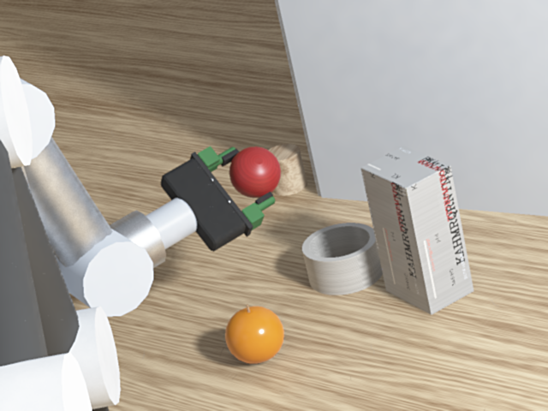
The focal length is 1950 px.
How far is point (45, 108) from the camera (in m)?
2.088
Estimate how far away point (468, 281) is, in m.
2.305
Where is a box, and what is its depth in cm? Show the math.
Location: (418, 229)
Opposite edges: (401, 147), (436, 312)
Span in pixels = sqrt((436 - 401)^2 + (312 - 147)^2) = 169 px
Physical span: about 19.8 cm
Depth = focal length * physical span / span in pixels = 1950 * 19.8 / 169 = 228.5 cm
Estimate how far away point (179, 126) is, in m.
2.906
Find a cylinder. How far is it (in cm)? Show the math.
Location: (289, 169)
Opposite edges: (285, 144), (291, 194)
Span in pixels = sqrt((291 - 285)^2 + (194 - 144)^2) = 50 px
Physical span: about 6.9 cm
Depth = focal length * physical span / span in pixels = 1950 * 6.9 / 50 = 269.1 cm
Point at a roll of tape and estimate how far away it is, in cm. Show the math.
Location: (342, 259)
Opposite edges: (305, 266), (377, 251)
Span in pixels = sqrt((377 - 305)^2 + (266 - 251)^2) = 74 px
Physical span: about 9.0 cm
Depth = focal length * physical span / span in pixels = 1950 * 9.0 / 74 = 237.2 cm
